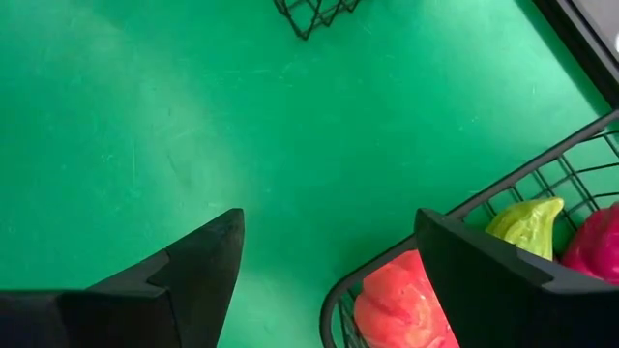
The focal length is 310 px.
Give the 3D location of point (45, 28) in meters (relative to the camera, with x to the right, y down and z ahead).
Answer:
(-0.234, -0.128, 0.279)

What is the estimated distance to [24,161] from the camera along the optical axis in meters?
0.260

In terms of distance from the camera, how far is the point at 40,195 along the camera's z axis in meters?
0.256

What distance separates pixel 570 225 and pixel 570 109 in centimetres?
11.1

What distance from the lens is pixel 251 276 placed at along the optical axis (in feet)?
0.839

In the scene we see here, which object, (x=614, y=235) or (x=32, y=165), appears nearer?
(x=614, y=235)

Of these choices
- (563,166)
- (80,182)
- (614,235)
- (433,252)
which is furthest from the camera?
(563,166)

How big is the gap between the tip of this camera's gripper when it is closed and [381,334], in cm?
12.8

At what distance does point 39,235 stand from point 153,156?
0.353ft

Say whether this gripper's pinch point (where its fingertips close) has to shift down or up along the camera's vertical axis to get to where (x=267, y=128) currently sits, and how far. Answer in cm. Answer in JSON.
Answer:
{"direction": "up", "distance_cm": 5.7}

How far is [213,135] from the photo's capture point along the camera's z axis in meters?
0.273

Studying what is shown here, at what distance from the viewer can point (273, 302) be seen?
253 millimetres

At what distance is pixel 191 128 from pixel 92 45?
0.119 meters

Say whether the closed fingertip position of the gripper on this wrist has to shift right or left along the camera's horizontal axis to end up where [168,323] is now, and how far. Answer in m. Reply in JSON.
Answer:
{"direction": "left", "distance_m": 0.037}

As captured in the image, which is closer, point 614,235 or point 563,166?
point 614,235

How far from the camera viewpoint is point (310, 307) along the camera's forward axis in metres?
0.254

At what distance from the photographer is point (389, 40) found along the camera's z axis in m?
0.298

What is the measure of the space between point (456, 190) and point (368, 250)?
3.77 inches

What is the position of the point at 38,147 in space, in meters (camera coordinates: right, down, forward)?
(-0.227, -0.021, 0.262)

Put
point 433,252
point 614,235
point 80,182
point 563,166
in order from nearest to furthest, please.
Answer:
point 433,252 < point 614,235 < point 80,182 < point 563,166

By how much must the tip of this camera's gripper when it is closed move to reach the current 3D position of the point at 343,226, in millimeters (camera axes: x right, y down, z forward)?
(20, 28, 158)

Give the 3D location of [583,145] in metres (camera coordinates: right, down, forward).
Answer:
(0.258, -0.025, 0.291)

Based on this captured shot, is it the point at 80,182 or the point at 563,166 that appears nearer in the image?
the point at 80,182

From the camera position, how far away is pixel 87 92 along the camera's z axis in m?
0.272

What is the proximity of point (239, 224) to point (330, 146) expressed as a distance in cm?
18.7

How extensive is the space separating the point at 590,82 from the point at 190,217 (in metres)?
0.396

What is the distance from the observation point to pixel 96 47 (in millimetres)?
280
